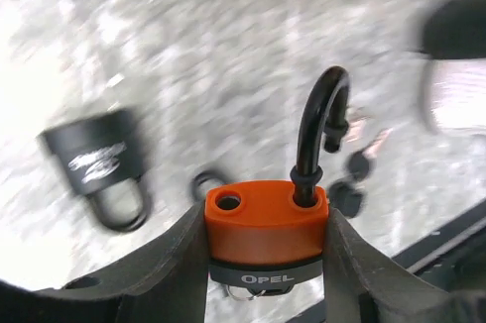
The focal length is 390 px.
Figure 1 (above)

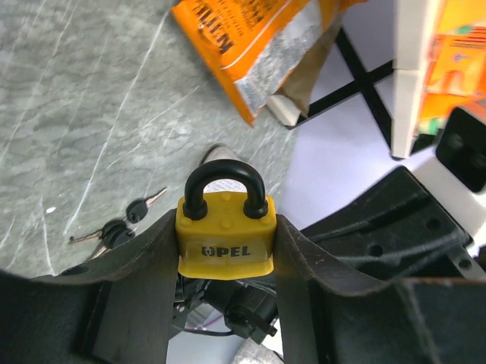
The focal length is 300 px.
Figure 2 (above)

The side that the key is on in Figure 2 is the left.
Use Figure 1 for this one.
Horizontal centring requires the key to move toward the left.
